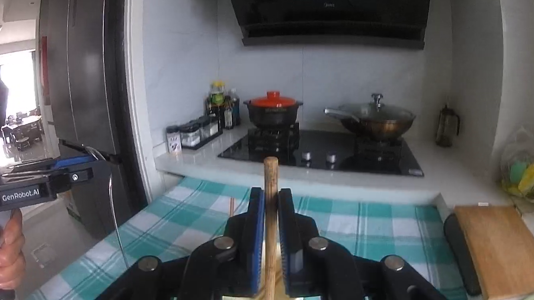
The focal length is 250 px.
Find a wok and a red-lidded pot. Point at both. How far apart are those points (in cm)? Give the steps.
Wok: pixel (374, 120), depth ≈ 77.9 cm
Red-lidded pot: pixel (272, 111), depth ≈ 96.0 cm
Gap in the image plane ≈ 34.5 cm
Depth gap = 96.0 − 77.9 = 18.1 cm
Straight-line distance = √(gap in the image plane² + depth gap²) = √(34.5² + 18.1²) = 39.0 cm
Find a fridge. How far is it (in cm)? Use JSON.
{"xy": [81, 50], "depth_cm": 86.8}
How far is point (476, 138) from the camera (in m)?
0.698
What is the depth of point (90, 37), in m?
0.821
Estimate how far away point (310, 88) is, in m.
1.226
